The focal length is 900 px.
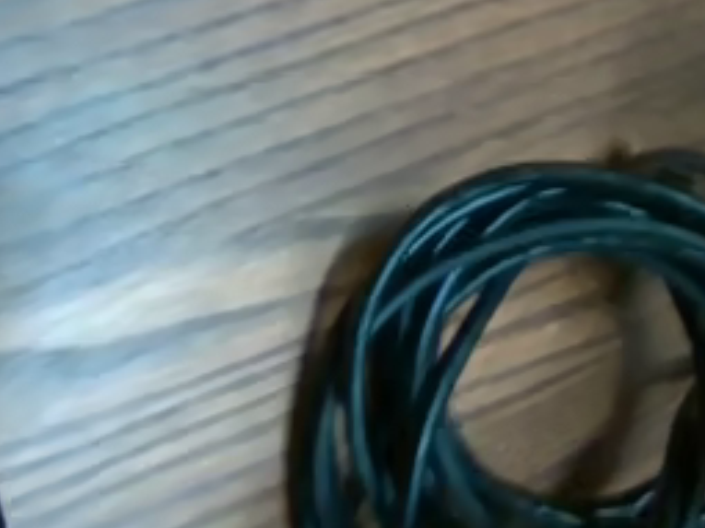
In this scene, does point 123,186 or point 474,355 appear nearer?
point 123,186

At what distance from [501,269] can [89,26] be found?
9.5 cm

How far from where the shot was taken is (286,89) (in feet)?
0.624

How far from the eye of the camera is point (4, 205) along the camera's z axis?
0.167 metres

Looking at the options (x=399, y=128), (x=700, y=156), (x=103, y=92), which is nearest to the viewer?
(x=103, y=92)

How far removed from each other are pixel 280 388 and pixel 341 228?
0.117 ft

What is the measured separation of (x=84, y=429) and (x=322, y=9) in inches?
3.85

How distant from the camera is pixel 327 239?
19.1 centimetres

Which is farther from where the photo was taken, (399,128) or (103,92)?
(399,128)

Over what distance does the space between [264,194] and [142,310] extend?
0.033 meters

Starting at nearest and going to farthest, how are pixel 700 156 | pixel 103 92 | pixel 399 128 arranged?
pixel 103 92 < pixel 399 128 < pixel 700 156

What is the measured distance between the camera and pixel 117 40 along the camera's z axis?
0.579 ft

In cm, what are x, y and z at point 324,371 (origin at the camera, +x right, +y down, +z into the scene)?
(-0.5, 2.2, 18.9)

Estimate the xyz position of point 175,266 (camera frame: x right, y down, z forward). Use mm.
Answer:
(-34, 0, 178)

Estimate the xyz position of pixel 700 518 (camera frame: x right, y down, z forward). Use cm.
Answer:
(7.6, 5.5, 19.0)

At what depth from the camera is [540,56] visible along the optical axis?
0.218 m

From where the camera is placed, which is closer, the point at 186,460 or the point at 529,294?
the point at 186,460

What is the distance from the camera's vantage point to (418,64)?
0.204m

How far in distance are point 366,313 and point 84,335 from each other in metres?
0.052

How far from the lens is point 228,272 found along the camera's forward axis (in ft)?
0.598

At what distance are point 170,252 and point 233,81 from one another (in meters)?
0.037

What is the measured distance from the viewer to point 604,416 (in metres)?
0.219

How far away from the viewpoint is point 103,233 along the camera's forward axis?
173 millimetres
